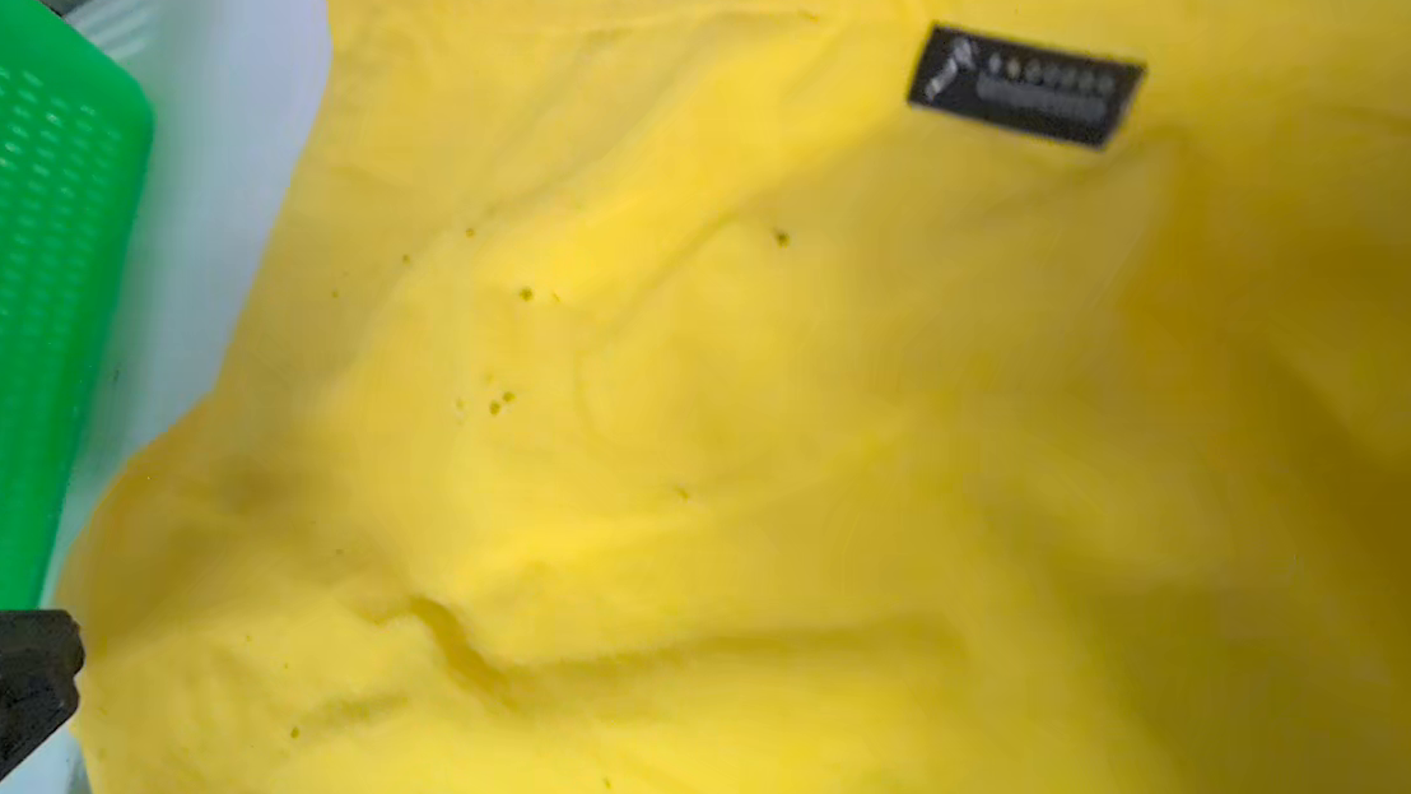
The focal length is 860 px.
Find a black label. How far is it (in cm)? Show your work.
Pixel: (1011, 84)
Opposite edges: (917, 66), (1126, 108)
Size in the image = sqrt((1126 - 917)**2 + (108 - 66)**2) = 213 px
Real size ~ 3.7 cm
Depth = focal length * real size / size in the image = 860 * 3.7 / 213 = 14.9 cm
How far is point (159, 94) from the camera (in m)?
0.417
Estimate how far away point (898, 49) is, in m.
0.168
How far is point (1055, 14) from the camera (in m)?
0.152
